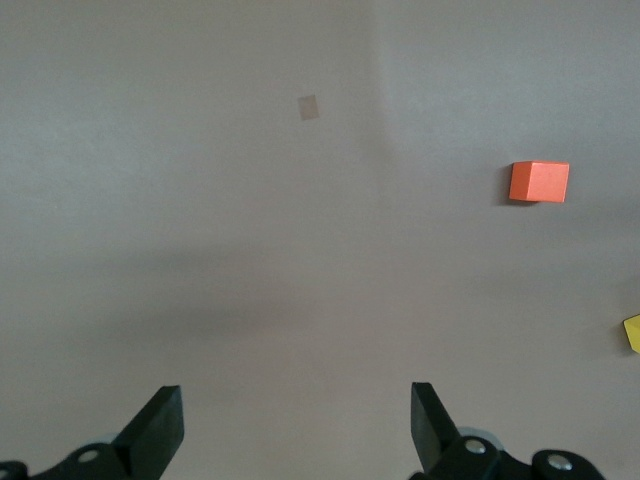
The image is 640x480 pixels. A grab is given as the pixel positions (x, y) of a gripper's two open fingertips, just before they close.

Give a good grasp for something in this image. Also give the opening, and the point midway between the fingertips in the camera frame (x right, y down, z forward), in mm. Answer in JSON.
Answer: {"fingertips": [[536, 151], [552, 208]], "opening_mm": 79, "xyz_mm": [290, -84, 503]}

